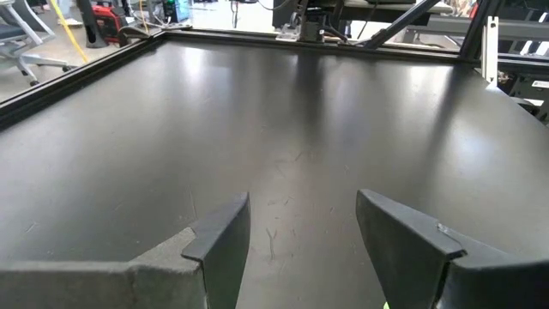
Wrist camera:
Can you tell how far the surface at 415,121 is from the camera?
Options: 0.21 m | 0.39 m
0.39 m
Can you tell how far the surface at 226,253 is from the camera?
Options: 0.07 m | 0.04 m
0.07 m
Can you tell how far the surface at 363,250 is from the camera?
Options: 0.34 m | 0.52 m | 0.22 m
0.22 m
